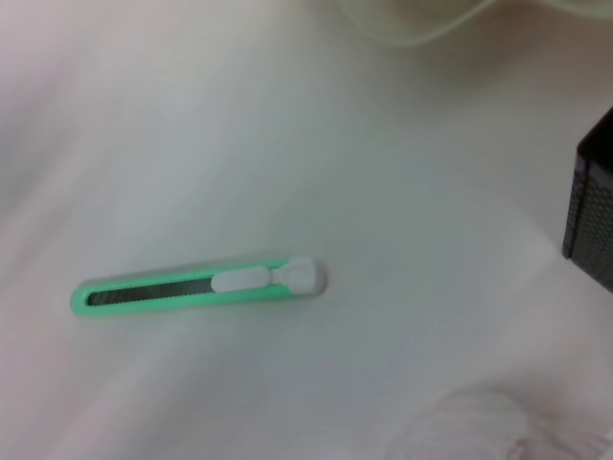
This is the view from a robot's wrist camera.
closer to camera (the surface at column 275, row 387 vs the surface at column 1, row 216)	surface at column 275, row 387
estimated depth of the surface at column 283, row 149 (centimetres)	26.6
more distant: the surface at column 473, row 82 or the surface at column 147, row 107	surface at column 147, row 107
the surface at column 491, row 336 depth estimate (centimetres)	21.5
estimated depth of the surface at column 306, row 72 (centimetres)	27.0
